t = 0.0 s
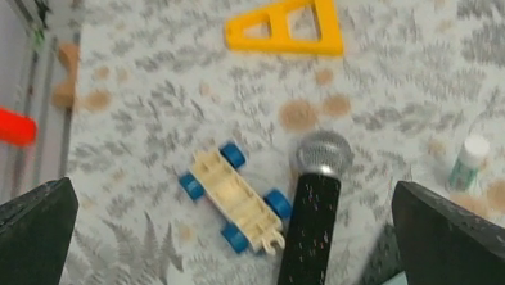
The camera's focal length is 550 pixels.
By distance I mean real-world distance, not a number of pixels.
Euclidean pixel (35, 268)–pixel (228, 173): 15.0 inches
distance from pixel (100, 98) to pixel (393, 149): 12.5 inches
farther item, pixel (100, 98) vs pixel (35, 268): pixel (100, 98)
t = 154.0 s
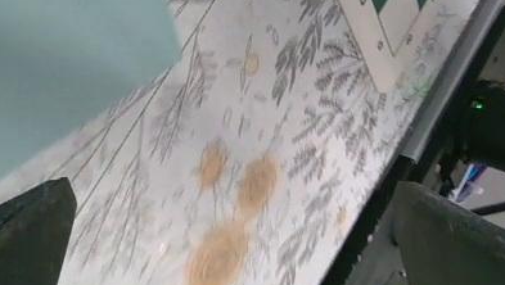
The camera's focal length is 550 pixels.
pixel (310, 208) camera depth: 12.8 inches
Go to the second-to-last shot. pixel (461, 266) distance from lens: 4.1 inches
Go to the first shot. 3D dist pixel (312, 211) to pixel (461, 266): 14.6 inches
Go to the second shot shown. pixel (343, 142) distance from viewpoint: 13.0 inches
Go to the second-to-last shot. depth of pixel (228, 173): 19.7 inches
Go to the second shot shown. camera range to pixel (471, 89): 17.0 inches
